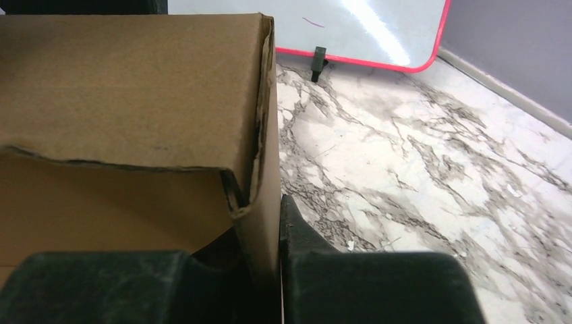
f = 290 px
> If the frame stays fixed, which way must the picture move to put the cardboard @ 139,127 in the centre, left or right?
right
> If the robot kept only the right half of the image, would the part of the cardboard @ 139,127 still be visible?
no
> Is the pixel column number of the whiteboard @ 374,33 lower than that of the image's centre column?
no
